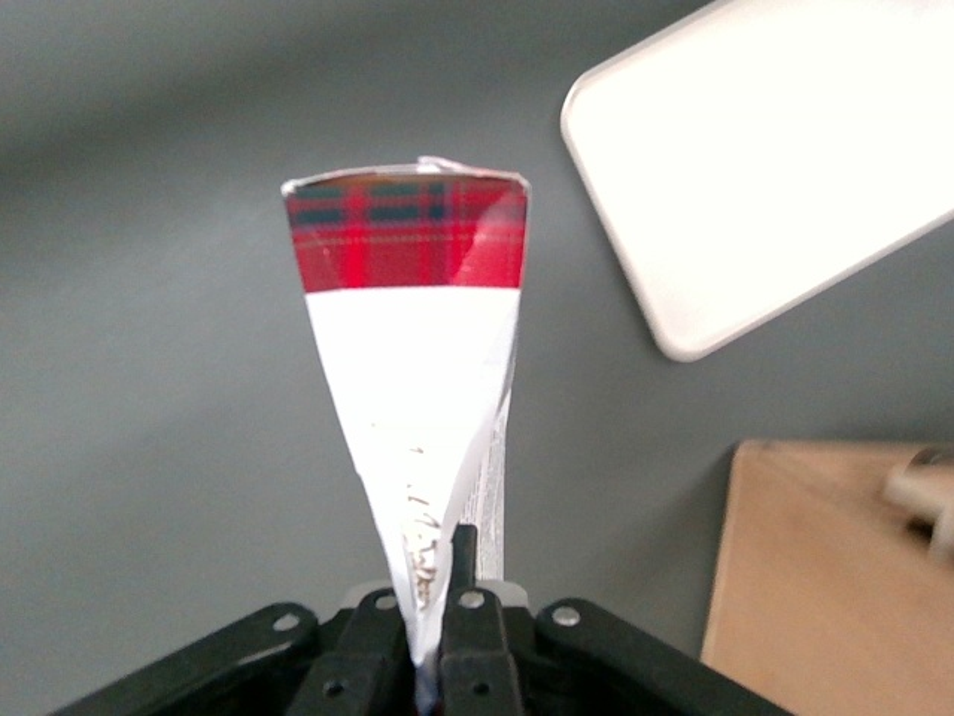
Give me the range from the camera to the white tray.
Somewhere near 51.0 centimetres.
